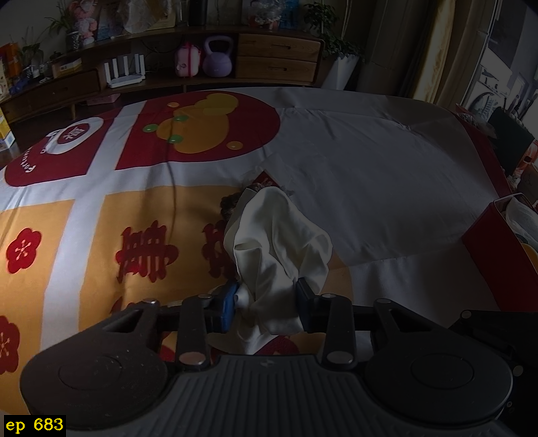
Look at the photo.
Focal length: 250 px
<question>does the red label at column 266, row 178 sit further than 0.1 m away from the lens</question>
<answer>yes</answer>
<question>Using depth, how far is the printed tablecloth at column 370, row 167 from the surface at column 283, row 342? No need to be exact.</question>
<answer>The straight-line distance between the printed tablecloth at column 370, row 167 and the surface at column 283, row 342 is 0.23 m.</answer>
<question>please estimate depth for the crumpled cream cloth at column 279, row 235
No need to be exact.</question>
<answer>Looking through the camera, the crumpled cream cloth at column 279, row 235 is about 0.14 m away.</answer>
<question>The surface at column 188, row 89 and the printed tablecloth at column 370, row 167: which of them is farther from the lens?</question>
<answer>Of the pair the surface at column 188, row 89 and the printed tablecloth at column 370, row 167, the one farther out is the surface at column 188, row 89.</answer>
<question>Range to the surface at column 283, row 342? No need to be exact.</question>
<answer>The distance between the camera and the surface at column 283, row 342 comes out to 0.15 m.</answer>
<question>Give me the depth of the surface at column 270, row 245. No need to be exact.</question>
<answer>The estimated depth of the surface at column 270, row 245 from the camera is 0.14 m.</answer>
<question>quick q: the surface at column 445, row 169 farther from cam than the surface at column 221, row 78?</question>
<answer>no</answer>
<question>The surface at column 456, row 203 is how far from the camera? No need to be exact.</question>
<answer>From the look of it, the surface at column 456, row 203 is 0.27 m from the camera.</answer>
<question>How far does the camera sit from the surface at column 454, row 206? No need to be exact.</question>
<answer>From the viewpoint of this photo, the surface at column 454, row 206 is 0.26 m away.</answer>
